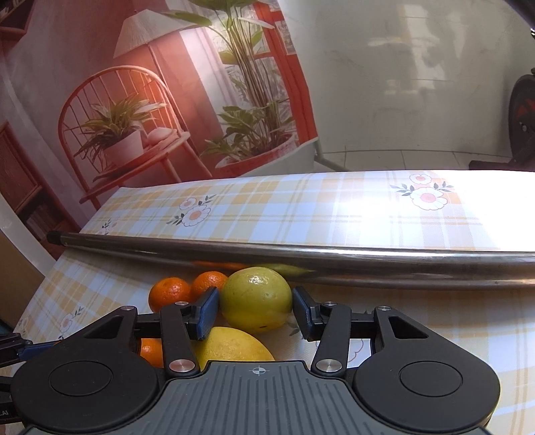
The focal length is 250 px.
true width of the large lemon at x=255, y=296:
4.1cm
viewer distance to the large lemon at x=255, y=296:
13.1cm
